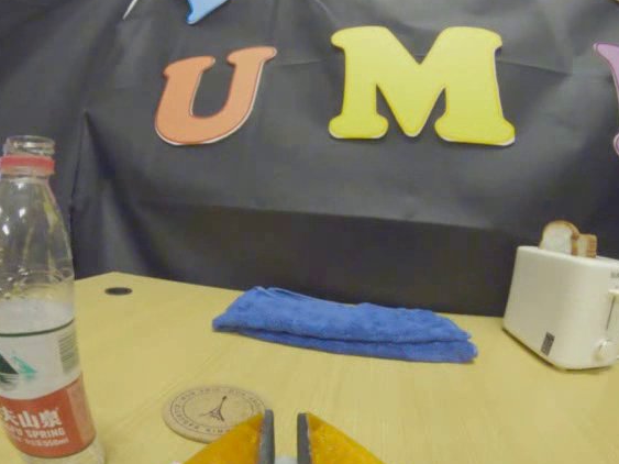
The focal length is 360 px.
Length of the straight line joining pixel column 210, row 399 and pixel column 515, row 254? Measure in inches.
21.8 in
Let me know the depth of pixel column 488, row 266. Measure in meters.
0.576 m
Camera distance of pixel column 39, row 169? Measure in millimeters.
131 mm
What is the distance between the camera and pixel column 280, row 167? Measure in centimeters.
70.4 cm
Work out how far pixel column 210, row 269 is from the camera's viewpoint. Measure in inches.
29.3 in
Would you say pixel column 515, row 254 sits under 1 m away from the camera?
yes
